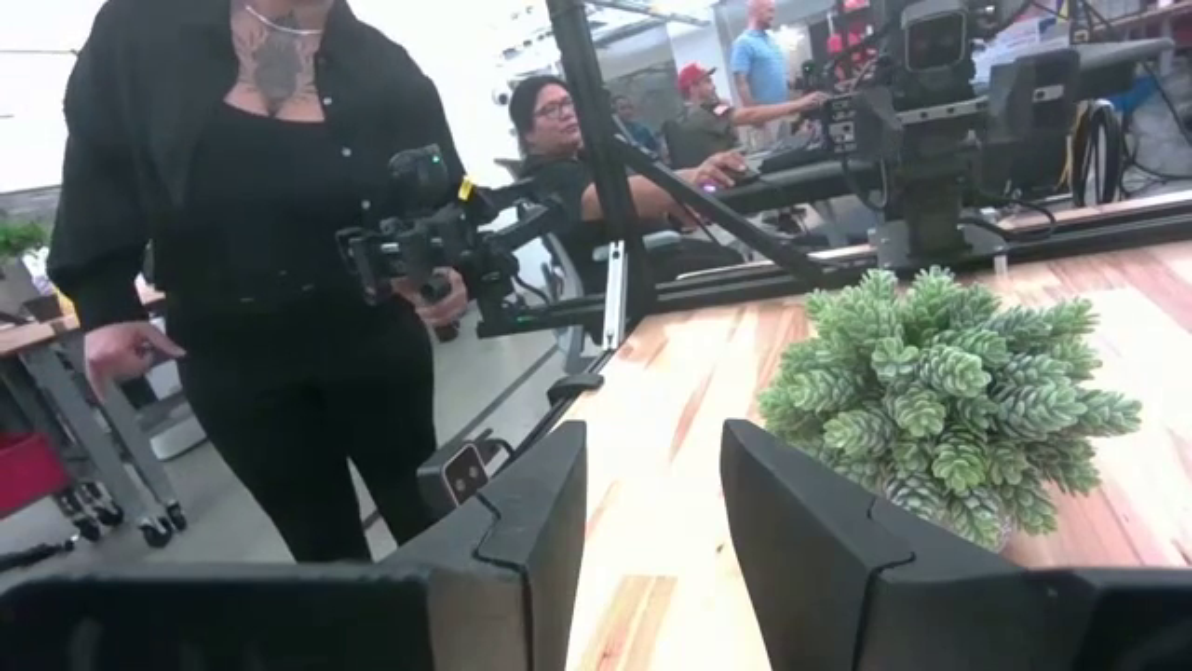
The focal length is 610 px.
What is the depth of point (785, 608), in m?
0.079
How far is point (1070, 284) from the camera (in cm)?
56.8
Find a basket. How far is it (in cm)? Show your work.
Location: (34, 478)
Edge pixels: (35, 435), (35, 500)
Size in pixels = 500 - 435 = 65 px
Physical size ≈ 23.3 cm
Depth = focal length * physical size / size in pixels = 610 * 23.3 / 65 = 218.7 cm
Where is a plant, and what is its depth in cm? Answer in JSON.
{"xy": [904, 435], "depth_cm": 17.4}
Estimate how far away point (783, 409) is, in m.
0.209
